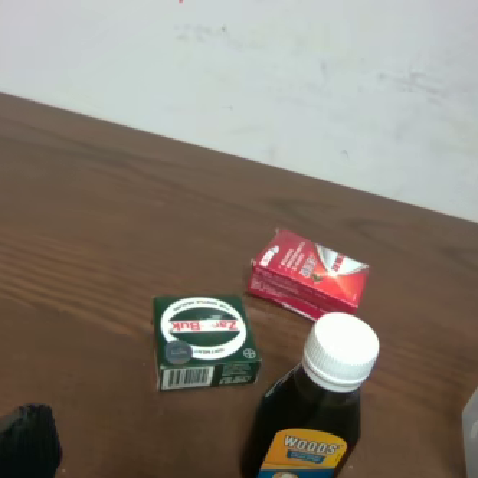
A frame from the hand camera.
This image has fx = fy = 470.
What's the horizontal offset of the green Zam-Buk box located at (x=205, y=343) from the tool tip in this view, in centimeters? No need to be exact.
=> That's 4 centimeters left.
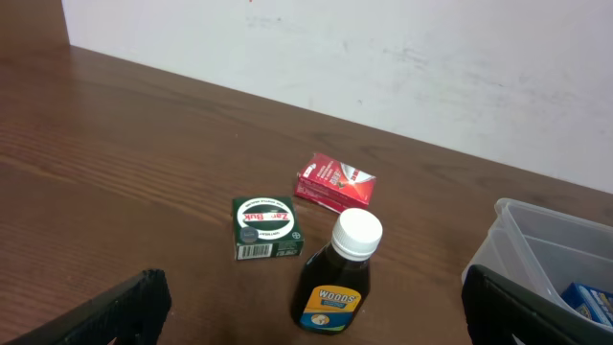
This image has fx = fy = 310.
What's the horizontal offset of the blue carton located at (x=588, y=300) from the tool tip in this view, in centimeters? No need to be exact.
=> That's 28 centimeters right.
